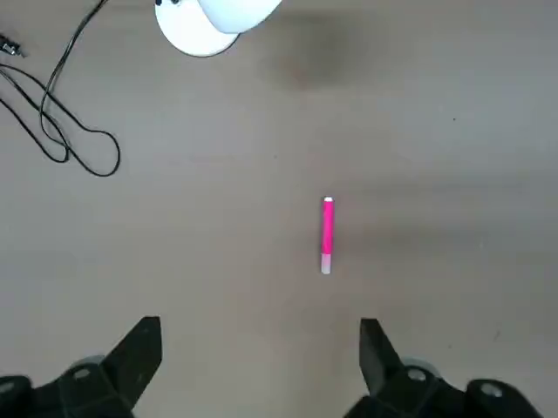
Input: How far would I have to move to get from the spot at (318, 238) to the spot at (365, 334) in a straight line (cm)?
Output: They're about 46.0 cm apart.
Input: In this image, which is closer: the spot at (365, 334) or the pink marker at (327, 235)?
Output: The spot at (365, 334) is nearer.
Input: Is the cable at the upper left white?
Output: No, the cable at the upper left is black.
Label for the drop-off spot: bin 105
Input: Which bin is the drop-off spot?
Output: Bin 105
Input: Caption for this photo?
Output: A robot gripper's black fingers face a mostly bare surface with a few scattered items.
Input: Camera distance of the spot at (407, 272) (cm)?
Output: It's 59.2 cm away.
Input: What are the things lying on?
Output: They are on a plain, smooth greyish-beige surface.
